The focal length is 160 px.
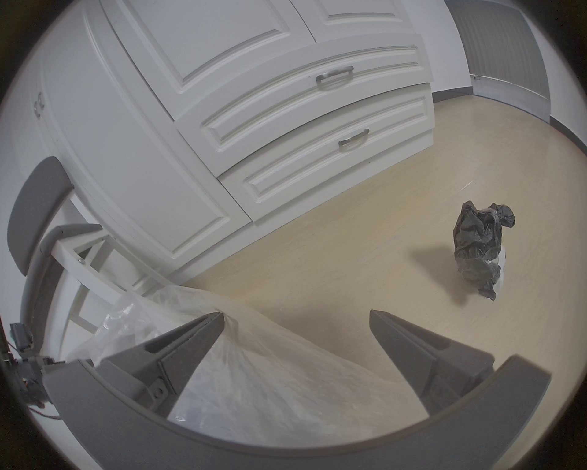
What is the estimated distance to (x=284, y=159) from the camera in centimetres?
40.9

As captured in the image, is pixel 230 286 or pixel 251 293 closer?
pixel 251 293

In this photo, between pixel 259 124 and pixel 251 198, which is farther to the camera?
pixel 251 198

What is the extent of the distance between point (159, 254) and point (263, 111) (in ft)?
1.94

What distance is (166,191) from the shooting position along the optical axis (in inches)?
14.58

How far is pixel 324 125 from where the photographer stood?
1.207 feet

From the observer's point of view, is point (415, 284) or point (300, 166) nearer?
point (415, 284)

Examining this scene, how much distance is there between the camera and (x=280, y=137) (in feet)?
1.19

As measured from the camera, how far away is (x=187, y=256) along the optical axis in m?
0.53

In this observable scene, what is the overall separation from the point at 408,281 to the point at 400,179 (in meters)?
0.35

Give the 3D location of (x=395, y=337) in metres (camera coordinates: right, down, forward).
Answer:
(0.050, 0.050, 0.061)

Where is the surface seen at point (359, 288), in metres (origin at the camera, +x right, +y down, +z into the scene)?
(0.137, 0.108, 0.305)

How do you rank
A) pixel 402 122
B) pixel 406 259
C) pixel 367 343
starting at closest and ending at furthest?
pixel 367 343, pixel 406 259, pixel 402 122

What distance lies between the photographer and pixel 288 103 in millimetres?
309

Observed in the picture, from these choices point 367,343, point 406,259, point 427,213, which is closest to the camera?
point 367,343

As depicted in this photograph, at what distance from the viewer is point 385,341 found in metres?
0.07

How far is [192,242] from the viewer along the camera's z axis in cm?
50.1

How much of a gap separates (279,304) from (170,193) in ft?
1.41

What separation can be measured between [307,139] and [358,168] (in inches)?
8.04

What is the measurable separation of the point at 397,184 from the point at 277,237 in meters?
0.43

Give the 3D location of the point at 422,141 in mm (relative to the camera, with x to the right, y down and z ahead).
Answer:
(502, -364, 453)

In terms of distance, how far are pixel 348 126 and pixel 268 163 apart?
252 mm

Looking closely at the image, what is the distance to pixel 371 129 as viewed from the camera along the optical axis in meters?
0.39
